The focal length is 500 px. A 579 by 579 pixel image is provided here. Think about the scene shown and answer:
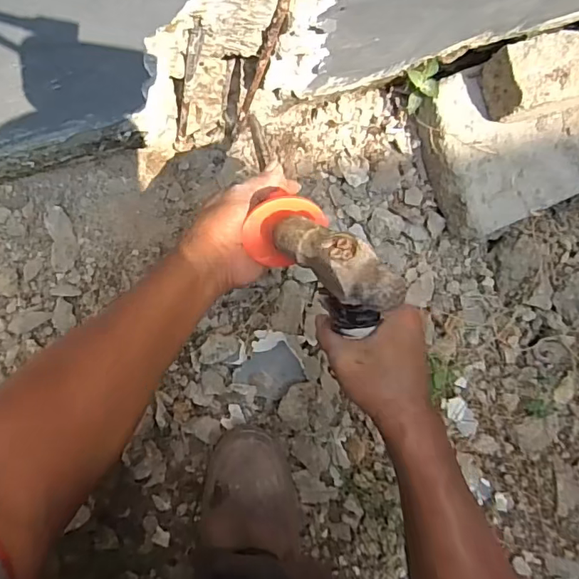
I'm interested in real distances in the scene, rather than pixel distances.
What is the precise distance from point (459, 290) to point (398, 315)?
0.317m

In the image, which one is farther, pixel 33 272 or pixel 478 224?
pixel 478 224

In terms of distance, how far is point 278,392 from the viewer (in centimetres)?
62.9

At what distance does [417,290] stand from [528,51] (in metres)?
0.308

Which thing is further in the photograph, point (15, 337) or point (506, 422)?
point (506, 422)

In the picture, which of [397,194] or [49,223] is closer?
[49,223]

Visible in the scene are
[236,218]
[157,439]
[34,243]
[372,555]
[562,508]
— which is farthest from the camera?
[562,508]

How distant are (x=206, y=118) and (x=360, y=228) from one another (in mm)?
253

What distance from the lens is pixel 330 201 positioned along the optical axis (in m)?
0.663

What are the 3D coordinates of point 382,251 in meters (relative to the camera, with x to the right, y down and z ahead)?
(0.119, -0.054, 0.675)

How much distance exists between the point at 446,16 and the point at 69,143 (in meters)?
0.390

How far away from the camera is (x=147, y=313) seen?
1.187 feet

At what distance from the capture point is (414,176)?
2.244ft

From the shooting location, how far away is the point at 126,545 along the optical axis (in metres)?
0.597

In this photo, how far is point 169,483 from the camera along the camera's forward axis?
60.5 centimetres

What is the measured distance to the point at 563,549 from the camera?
72.6 centimetres

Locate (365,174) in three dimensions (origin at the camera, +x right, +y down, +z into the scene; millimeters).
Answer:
(99, -157, 668)

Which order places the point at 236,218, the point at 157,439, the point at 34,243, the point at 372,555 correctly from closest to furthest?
the point at 236,218, the point at 34,243, the point at 157,439, the point at 372,555

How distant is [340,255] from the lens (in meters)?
0.368

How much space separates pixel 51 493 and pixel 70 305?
320mm

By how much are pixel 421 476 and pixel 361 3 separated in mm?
372

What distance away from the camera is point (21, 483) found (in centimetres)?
26.8

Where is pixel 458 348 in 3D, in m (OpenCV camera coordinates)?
(0.221, 0.074, 0.708)
